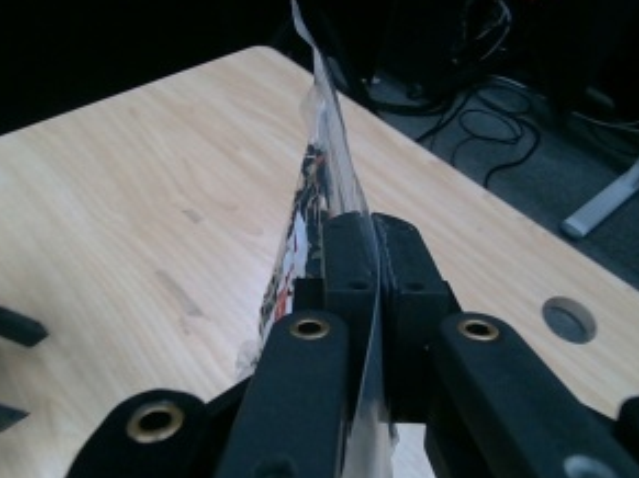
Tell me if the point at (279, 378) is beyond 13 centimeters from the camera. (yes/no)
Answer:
No.
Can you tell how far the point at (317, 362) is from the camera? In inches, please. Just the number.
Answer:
2.6
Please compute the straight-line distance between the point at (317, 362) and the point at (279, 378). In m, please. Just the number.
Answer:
0.006
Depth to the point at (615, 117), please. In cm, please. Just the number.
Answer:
176.9
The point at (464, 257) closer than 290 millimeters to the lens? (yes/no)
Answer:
No.
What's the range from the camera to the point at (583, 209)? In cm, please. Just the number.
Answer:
140.6
